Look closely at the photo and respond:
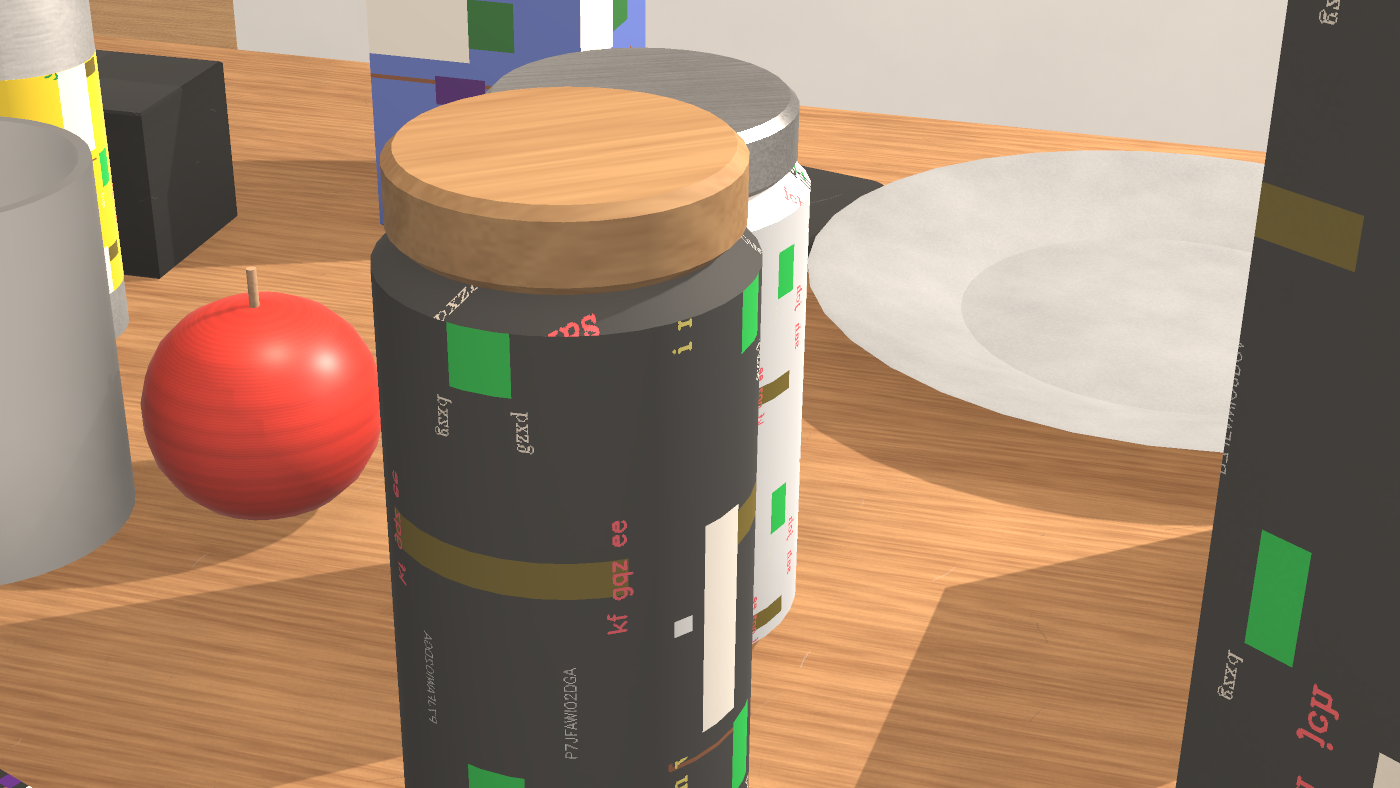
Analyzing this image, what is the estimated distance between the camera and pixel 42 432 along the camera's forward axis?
0.491 m

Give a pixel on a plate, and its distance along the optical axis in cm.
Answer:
(1056, 287), 65.7 cm

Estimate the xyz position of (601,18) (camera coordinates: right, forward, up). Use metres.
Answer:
(-0.032, 0.674, 0.123)

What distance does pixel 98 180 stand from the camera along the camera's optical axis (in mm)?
603

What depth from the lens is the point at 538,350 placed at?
31.9cm

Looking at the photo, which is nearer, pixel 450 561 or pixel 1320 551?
pixel 1320 551

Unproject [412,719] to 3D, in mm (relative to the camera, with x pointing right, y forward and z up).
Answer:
(-52, 371, -59)

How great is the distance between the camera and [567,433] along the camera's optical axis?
12.83 inches

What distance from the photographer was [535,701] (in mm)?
349

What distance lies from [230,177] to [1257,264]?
502 millimetres

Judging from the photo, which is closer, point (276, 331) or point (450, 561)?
point (450, 561)

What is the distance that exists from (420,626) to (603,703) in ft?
0.115

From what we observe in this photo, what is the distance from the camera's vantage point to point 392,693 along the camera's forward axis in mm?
461

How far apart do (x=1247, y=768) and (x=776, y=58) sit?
771 millimetres

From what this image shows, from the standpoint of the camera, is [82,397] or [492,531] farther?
[82,397]

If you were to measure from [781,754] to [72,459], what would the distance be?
0.623ft

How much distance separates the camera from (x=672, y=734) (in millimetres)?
359

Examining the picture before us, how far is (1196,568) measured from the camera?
513 millimetres
